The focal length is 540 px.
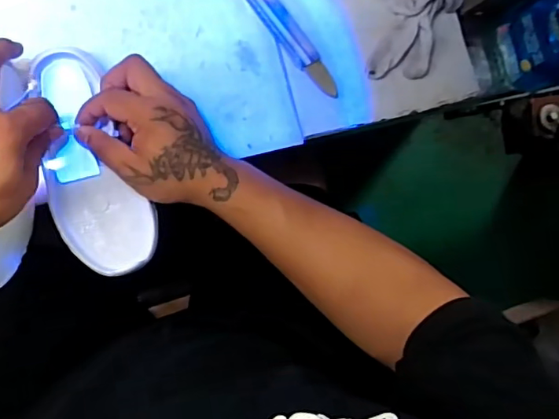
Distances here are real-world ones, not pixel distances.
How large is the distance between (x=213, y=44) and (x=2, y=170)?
9.41 inches

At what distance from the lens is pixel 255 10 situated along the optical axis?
522 millimetres

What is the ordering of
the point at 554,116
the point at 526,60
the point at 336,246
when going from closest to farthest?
the point at 336,246
the point at 526,60
the point at 554,116

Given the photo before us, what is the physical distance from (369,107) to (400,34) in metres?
0.08

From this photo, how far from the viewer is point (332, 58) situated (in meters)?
0.54

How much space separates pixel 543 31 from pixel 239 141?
0.987ft

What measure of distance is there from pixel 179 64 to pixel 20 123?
0.17m

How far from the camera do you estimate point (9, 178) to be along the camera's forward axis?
0.38 metres

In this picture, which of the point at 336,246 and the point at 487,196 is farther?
the point at 487,196

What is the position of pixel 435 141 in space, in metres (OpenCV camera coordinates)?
(0.381, -0.168, 1.343)

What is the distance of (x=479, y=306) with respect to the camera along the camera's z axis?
42.5cm

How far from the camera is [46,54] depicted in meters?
0.46

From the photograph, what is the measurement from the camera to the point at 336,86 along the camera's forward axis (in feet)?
1.78

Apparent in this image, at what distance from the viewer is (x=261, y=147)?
529 mm

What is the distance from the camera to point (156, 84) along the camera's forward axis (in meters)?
0.45

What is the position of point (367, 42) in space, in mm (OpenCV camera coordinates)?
(88, -169, 546)

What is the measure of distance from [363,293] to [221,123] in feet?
0.70

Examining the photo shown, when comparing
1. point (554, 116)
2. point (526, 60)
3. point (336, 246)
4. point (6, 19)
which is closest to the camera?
point (336, 246)

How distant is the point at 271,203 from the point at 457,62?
0.27 m

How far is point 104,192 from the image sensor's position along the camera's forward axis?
48.7 cm

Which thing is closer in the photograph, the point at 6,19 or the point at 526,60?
the point at 6,19

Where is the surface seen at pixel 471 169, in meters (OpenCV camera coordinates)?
(0.476, -0.101, 1.376)

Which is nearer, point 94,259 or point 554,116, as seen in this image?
point 94,259
